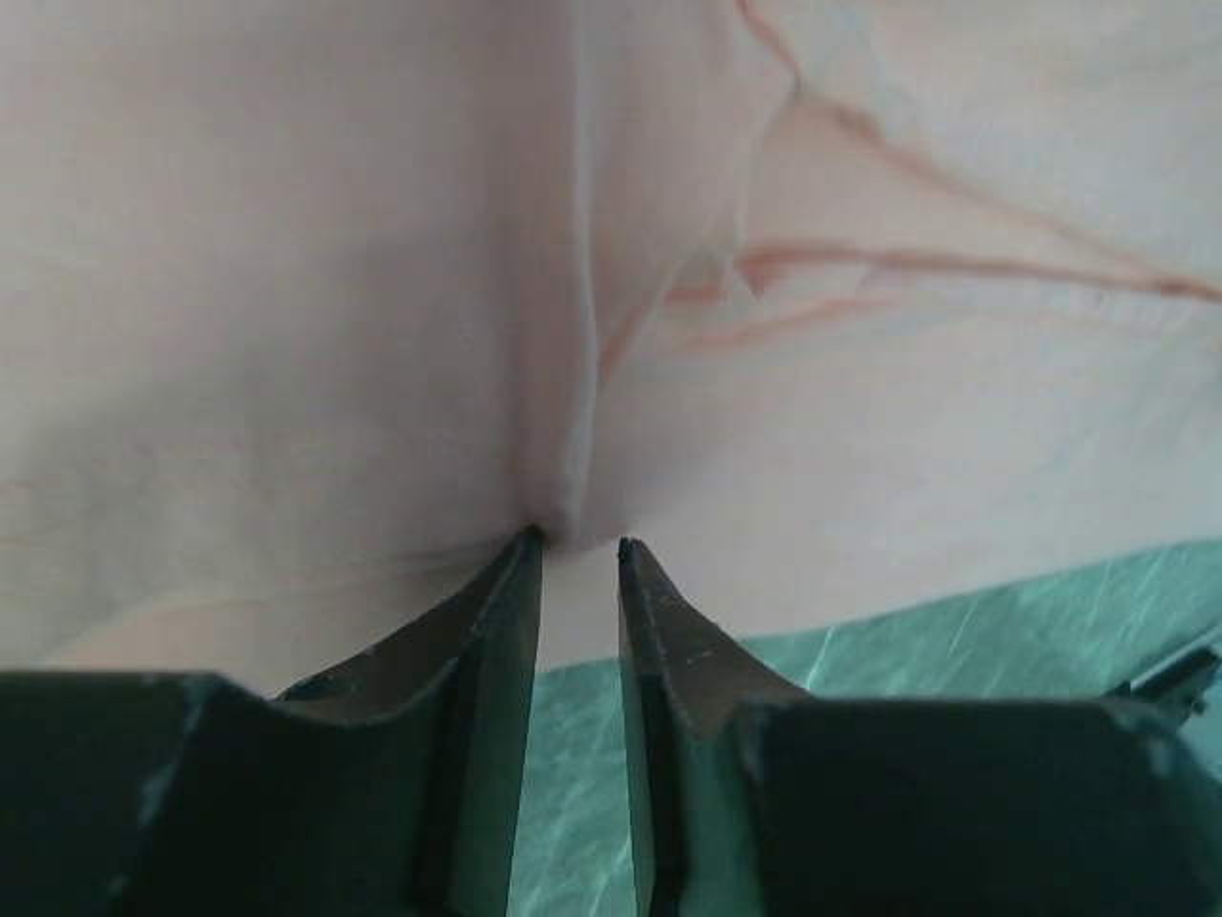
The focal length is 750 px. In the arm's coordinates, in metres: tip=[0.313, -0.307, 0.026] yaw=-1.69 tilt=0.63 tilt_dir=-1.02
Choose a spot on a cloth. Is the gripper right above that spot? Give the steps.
Cloth: pixel (821, 297)
Spot straight below the gripper: (556, 527)
Offset right in the picture: about 0.063 m
Offset up in the picture: about 0.041 m
Picture right, in the arm's axes = (cos(yaw), sin(yaw)) = (cos(-1.69), sin(-1.69)) = (-0.119, -0.993)
Picture up, in the arm's axes = (-sin(yaw), cos(yaw)) = (0.993, -0.119)
Move = offset right * picture right + offset up * picture up = 0.063 * (-0.119, -0.993) + 0.041 * (0.993, -0.119) = (0.033, -0.067) m
Goal = tip + move = (0.313, -0.307) + (0.033, -0.067) = (0.346, -0.374) m
Length of the move = sqrt(0.033^2 + (-0.067)^2) = 0.075 m
Lined up (within 0.02 m)? 0.075 >= 0.02, so no
